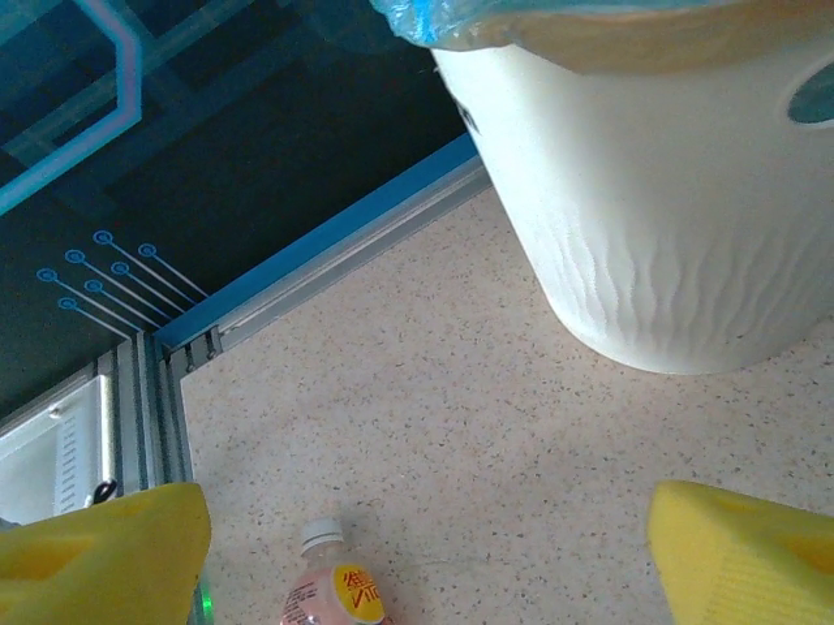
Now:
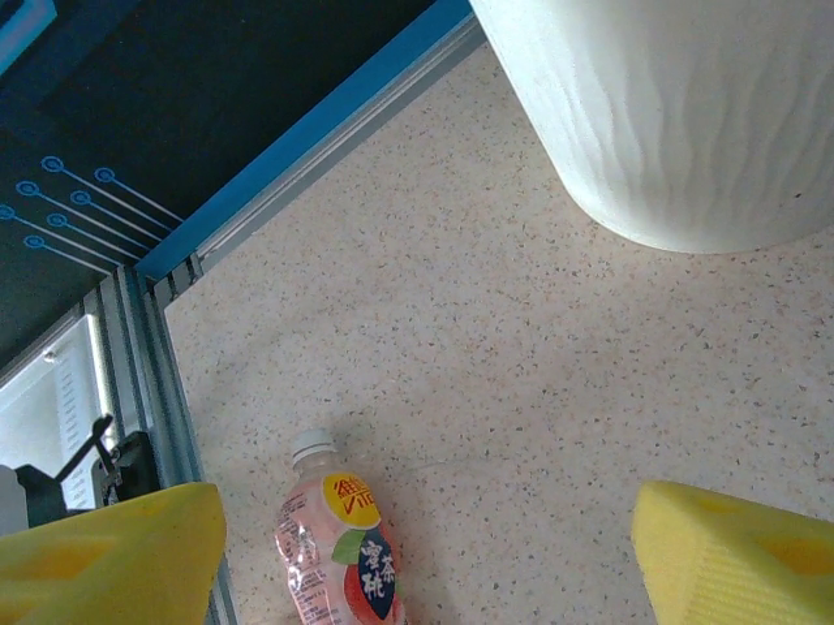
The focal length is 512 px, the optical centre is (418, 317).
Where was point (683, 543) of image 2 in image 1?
on the gripper
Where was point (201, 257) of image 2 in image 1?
[221, 332]
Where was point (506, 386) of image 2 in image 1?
[510, 492]
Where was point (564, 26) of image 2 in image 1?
[599, 221]
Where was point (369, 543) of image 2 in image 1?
out of view
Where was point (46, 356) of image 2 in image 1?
[52, 412]
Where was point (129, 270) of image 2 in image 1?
[148, 336]
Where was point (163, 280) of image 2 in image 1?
[180, 350]
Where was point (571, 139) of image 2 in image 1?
[588, 289]
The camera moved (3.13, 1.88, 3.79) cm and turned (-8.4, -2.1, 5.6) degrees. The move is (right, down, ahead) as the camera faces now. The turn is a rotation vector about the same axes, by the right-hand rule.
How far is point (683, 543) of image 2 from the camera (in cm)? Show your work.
Same point in image 1: it moves with the camera, so can't triangulate
Depth ≈ 7.7 cm
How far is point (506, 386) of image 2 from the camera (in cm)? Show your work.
Same point in image 1: (510, 492)
Lens distortion: small
Corrected for the turn = (510, 492) rotated by (8.4, 2.1, -5.6) degrees = (538, 402)
Disparity in x = 538 − 506 = 32 px
Pixels from centre = 538 − 418 = 120 px
Depth = (focal length × move right − pixels from centre × move ahead) / disparity = (512 × 3.13 − 120 × 3.79) / 32 = (1602.56 − 454.8) / 32 = 1147.76 / 32 = 35.9 cm
